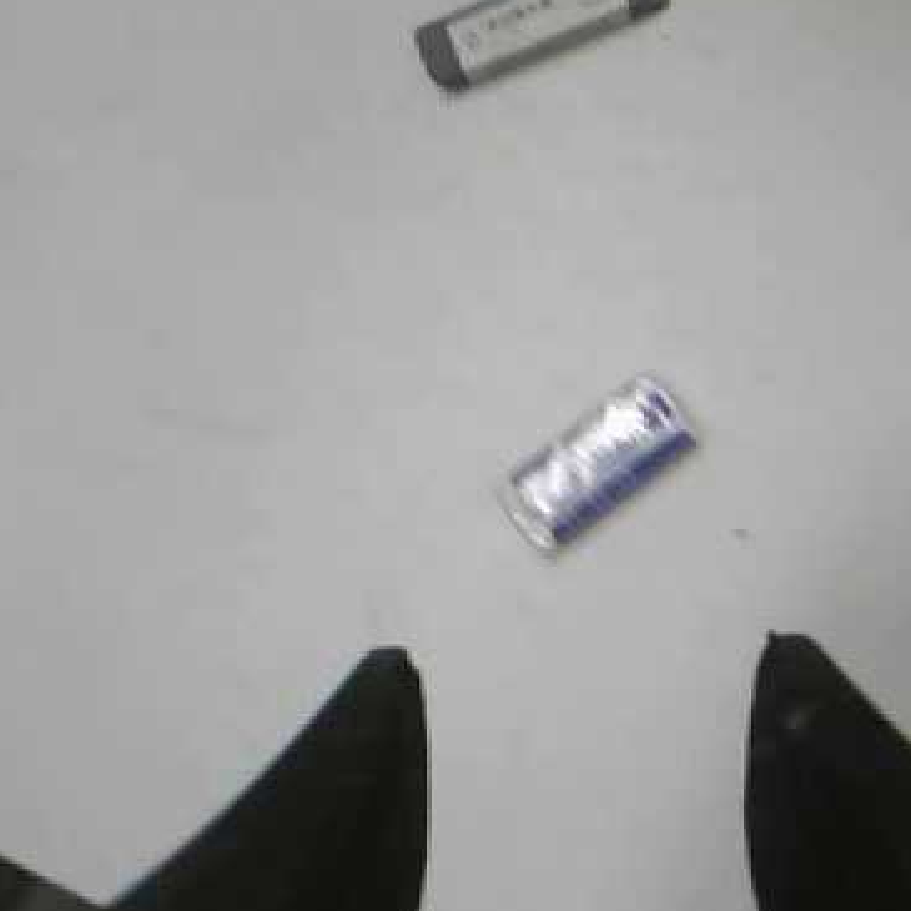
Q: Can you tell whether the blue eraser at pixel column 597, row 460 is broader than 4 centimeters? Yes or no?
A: no
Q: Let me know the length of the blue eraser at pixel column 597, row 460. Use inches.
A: About 2.0 inches, I think.
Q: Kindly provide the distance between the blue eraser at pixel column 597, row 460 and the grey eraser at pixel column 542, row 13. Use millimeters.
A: About 113 millimeters apart.
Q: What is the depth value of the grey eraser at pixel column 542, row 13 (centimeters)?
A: Its depth is about 30.8 centimeters.
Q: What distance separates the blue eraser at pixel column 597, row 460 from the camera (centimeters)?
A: The depth is 30.7 centimeters.
